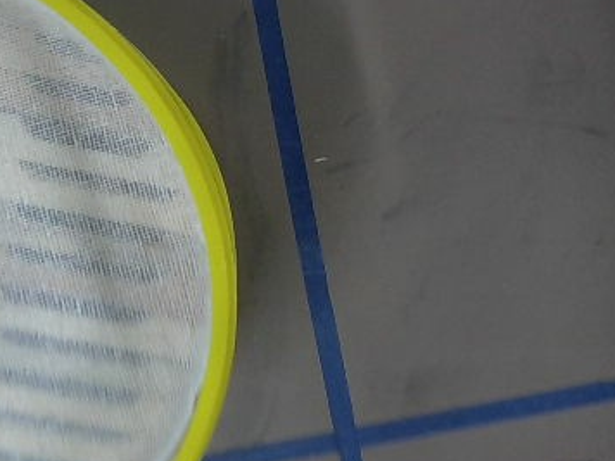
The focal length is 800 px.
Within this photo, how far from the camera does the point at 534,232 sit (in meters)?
0.355

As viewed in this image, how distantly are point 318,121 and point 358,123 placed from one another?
1.7cm

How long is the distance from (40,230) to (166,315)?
0.050m

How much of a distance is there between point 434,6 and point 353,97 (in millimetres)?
52

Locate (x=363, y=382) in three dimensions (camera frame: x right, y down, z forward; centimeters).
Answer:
(2.4, 6.6, 35.6)

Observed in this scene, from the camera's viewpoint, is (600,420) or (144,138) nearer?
(144,138)

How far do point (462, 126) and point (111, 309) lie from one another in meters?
0.173

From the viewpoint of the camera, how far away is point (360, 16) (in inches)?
13.35

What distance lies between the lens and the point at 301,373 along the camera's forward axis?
1.162 feet

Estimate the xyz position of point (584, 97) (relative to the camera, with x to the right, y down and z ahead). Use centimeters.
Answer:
(11.9, -5.7, 35.0)

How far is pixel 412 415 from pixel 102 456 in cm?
14.8

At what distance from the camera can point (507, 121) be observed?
0.349 meters

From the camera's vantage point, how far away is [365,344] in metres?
0.355

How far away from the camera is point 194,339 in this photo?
0.255 m

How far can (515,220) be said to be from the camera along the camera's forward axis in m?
0.354

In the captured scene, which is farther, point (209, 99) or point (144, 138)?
point (209, 99)

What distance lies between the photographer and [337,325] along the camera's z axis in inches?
13.90

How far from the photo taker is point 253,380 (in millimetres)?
353

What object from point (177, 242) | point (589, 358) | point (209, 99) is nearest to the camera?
point (177, 242)

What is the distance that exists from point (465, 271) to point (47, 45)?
0.662 feet

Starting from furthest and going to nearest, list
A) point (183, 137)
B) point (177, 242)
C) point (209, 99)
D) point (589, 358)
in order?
point (589, 358) > point (209, 99) > point (177, 242) > point (183, 137)

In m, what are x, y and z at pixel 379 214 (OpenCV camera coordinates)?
(0.031, -0.007, 0.349)
